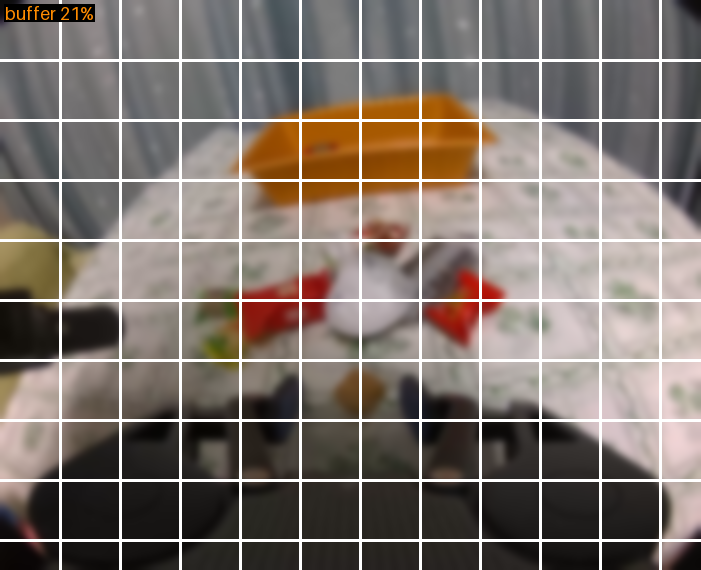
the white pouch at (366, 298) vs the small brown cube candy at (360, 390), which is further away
The white pouch.

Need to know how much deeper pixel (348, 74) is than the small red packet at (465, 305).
Pixel (348, 74) sits 48.3 cm further back.

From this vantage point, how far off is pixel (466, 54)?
Pixel (466, 54) sits about 61.7 cm away.

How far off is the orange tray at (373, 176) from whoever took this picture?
Looks like 32.1 cm.

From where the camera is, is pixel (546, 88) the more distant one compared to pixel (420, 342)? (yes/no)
Yes.

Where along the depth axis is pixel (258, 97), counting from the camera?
About 73.1 cm from the camera.

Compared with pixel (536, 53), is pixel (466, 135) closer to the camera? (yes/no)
Yes.

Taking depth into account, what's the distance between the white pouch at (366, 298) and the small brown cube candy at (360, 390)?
approx 5.5 cm

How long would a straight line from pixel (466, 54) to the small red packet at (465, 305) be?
Close to 80.1 cm.

